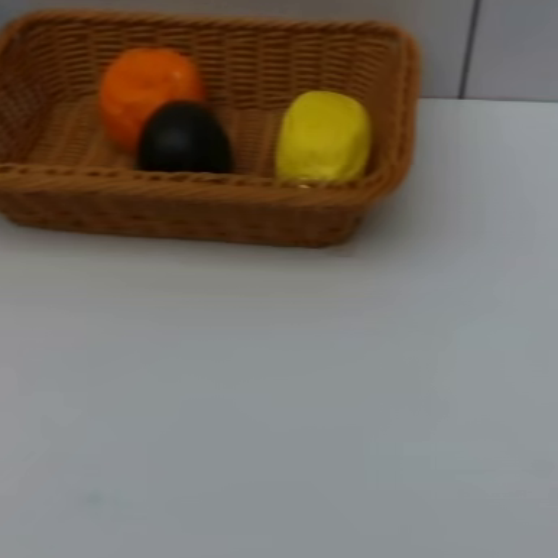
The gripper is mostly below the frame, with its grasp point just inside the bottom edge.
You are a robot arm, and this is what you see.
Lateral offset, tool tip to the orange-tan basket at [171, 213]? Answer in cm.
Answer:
6.3cm to the left
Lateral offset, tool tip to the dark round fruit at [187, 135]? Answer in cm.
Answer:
5.2cm to the left
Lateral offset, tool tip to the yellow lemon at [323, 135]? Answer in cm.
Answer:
2.8cm to the right
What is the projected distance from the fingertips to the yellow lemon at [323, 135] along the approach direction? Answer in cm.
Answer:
41.8cm
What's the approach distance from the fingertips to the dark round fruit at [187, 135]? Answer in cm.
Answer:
42.3cm
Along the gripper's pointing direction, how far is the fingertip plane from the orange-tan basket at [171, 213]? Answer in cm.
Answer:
41.3cm
